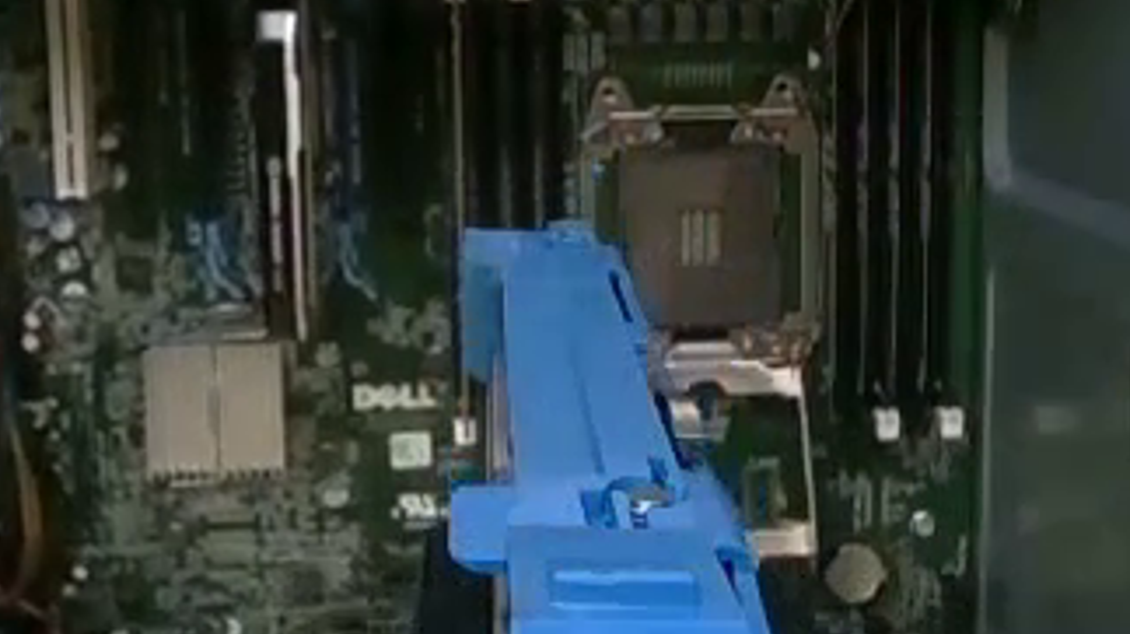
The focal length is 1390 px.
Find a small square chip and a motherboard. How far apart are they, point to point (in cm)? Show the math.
Small square chip: at (701, 211), depth ~ 45.0 cm
Motherboard: at (295, 40), depth ~ 37.2 cm
Difference in the image plane ~ 13.1 cm
Depth difference = 45.0 - 37.2 = 7.8 cm
Total distance = sqrt(difference in the image plane**2 + depth difference**2) = sqrt(13.1**2 + 7.8**2) = 15.2 cm
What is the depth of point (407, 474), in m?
0.460
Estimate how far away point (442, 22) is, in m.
0.440
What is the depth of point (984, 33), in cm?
44.6
